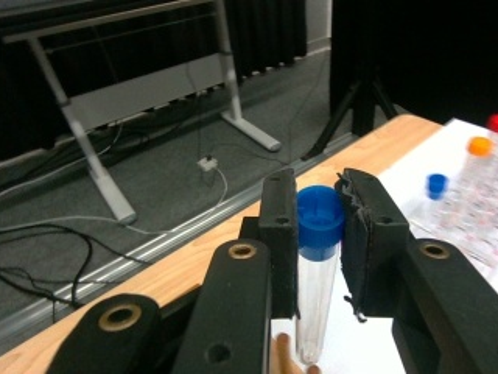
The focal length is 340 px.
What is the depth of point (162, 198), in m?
1.443
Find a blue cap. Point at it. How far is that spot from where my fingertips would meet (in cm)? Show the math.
Where the fingertips would meet: pixel (315, 210), depth ~ 11.4 cm
Blue cap: pixel (319, 204), depth ~ 9.5 cm
Forward = object depth - fingertip depth = 9.5 - 11.4 = -1.9 cm
Right of the fingertips ~ 0.0 cm
Down from the fingertips ~ -0.3 cm
Straight-line distance = sqrt(forward**2 + right**2 + down**2) = sqrt((-1.9)**2 + 0.0**2 + (-0.3)**2) = 1.9 cm
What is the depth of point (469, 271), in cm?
6.4
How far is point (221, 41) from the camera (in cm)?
159.9
